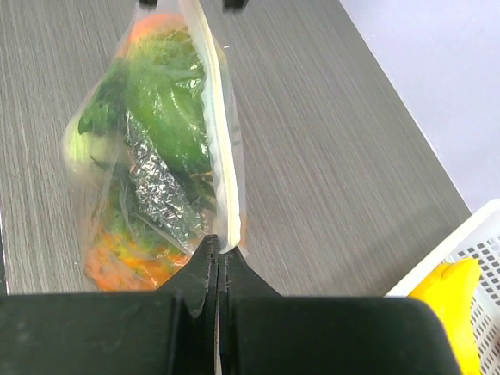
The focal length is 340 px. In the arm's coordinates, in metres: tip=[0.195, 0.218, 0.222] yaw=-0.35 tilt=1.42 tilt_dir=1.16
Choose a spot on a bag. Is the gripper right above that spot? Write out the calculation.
Bag: pixel (152, 142)
Where the gripper would land: (219, 246)
Gap right in the image: about -0.033 m
Gap up in the image: about 0.065 m
Image right, in the arm's axes = (cos(yaw), sin(yaw)) = (cos(-0.35), sin(-0.35)) = (0.939, -0.343)
Image up, in the arm's axes = (-sin(yaw), cos(yaw)) = (0.343, 0.939)
Move = gap right * image right + gap up * image up = -0.033 * (0.939, -0.343) + 0.065 * (0.343, 0.939) = (-0.009, 0.072) m
New position = tip + move = (0.195, 0.218) + (-0.009, 0.072) = (0.186, 0.290) m
Length of the move = sqrt((-0.009)^2 + 0.072^2) = 0.073 m
Lined up (within 0.02 m)? 0.073 >= 0.02, so no
